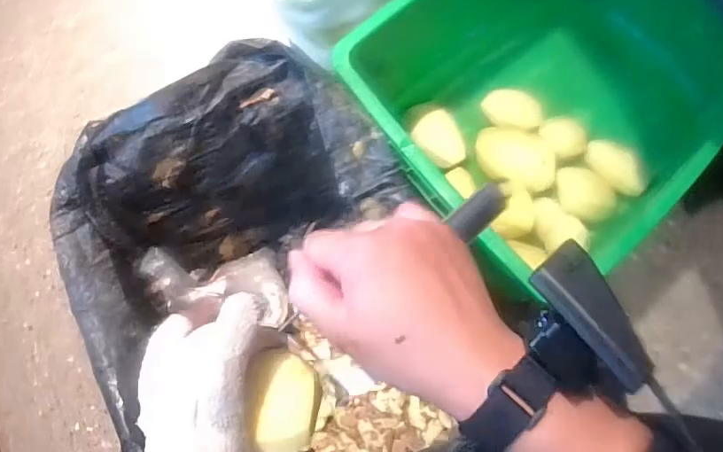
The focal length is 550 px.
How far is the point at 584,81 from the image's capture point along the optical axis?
0.793m

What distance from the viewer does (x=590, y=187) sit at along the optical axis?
756mm

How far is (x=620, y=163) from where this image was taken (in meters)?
0.764

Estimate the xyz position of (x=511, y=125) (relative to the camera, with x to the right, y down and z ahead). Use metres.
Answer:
(0.230, -0.156, 0.799)

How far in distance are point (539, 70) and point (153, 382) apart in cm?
74.4

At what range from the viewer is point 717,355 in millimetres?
745

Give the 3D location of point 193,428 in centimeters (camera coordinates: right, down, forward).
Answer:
(-8.5, 10.3, 25.5)

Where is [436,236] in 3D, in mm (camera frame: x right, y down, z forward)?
(37, 5, 268)

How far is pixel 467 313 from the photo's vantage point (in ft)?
0.809

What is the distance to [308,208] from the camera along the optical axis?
2.553 ft

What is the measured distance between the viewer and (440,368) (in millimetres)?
236

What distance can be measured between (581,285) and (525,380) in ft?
0.157

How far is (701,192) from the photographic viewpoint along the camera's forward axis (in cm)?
79.2

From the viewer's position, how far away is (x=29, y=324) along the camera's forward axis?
875 millimetres
